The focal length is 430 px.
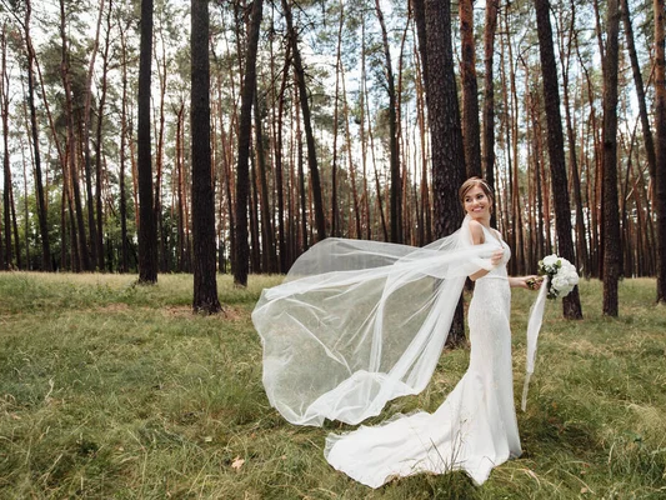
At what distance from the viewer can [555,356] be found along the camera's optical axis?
19.7 ft

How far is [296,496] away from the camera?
2856 mm

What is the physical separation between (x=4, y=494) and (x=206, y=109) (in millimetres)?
7382

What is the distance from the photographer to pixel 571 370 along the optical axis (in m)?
5.22

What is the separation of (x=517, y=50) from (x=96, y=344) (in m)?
20.2

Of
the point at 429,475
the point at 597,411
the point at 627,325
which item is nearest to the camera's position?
the point at 429,475

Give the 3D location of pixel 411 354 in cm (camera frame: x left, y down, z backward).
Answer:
(-69, 91, -379)

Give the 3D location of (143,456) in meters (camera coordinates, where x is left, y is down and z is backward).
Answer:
(1.43, 1.56, -3.32)

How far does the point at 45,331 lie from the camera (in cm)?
670

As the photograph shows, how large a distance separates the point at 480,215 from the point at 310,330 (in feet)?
6.18

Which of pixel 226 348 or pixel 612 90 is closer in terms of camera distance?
pixel 226 348

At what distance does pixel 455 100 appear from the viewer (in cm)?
644

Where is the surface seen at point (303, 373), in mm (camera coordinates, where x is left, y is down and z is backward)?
(274, 1135, -4008)

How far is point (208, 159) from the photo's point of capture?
344 inches

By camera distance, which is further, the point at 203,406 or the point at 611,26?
the point at 611,26

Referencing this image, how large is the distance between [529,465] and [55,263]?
1458 inches

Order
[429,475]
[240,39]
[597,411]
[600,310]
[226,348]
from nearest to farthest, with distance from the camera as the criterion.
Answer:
[429,475], [597,411], [226,348], [600,310], [240,39]

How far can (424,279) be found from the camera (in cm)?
406

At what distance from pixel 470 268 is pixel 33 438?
3.70 m

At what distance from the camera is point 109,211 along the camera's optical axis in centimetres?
3401

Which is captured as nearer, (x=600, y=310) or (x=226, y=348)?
(x=226, y=348)

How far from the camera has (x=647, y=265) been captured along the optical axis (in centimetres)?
3115

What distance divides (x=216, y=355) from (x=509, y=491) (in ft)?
12.8
